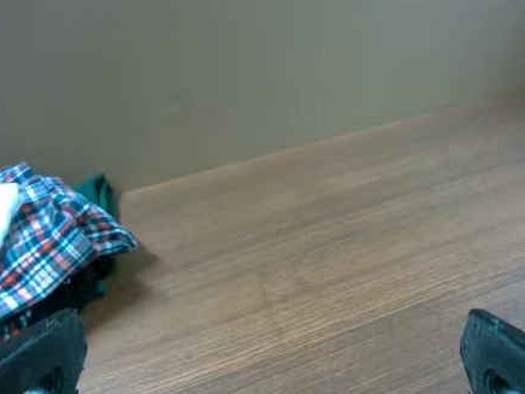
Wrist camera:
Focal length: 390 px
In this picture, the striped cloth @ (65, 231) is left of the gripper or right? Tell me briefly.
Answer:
My answer: left.
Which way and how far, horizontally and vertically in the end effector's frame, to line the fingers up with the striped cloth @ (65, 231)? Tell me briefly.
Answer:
Shift 185 mm left and 111 mm down.
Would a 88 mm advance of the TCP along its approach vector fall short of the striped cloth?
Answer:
yes
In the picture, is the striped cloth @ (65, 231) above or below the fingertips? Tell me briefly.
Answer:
The striped cloth @ (65, 231) appears above the fingertips in the picture.
